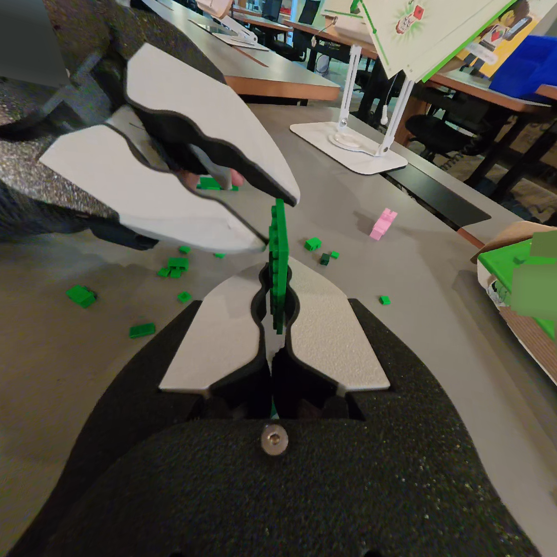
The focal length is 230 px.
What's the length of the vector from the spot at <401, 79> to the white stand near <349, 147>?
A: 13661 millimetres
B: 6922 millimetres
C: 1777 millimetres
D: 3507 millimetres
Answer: C: 1777 millimetres
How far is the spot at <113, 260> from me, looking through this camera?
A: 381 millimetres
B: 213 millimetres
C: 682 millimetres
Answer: B: 213 millimetres
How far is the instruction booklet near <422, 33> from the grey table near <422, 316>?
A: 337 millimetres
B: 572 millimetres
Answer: A: 337 millimetres
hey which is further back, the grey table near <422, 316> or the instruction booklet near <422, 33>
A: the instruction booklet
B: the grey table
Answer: A: the instruction booklet
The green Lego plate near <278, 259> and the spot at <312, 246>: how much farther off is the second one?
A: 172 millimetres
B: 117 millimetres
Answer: A: 172 millimetres
